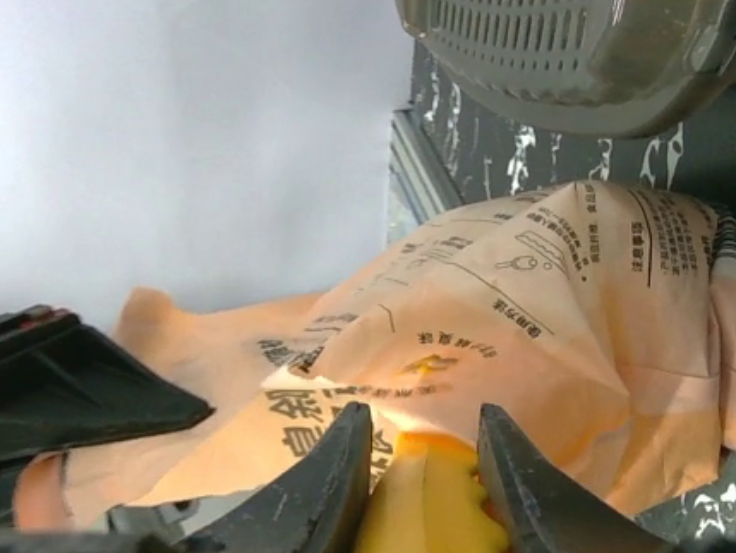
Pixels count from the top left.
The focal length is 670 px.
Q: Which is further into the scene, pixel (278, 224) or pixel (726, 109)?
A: pixel (278, 224)
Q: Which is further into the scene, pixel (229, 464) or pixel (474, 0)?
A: pixel (474, 0)
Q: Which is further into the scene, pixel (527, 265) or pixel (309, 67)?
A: pixel (309, 67)
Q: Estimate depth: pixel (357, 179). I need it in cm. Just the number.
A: 81.7
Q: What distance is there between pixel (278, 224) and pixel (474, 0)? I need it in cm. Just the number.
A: 55.9
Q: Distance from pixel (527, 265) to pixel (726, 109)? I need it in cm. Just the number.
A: 12.4
